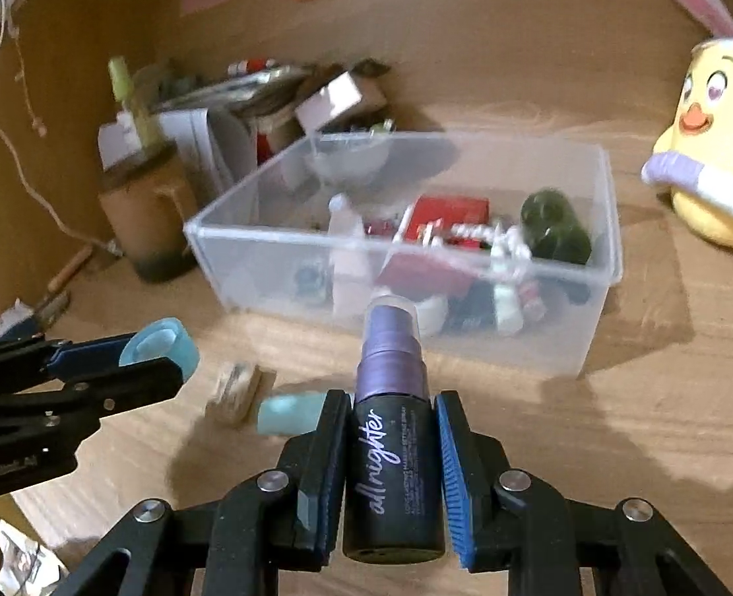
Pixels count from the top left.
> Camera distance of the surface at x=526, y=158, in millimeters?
about 282 mm
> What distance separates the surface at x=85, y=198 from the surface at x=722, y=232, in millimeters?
about 686 mm
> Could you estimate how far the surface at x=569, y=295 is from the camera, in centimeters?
about 16.6 cm
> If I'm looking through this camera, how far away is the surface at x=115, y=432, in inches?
about 9.1 in
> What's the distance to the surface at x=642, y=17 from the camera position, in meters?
about 0.250 m
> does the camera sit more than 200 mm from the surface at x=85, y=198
yes
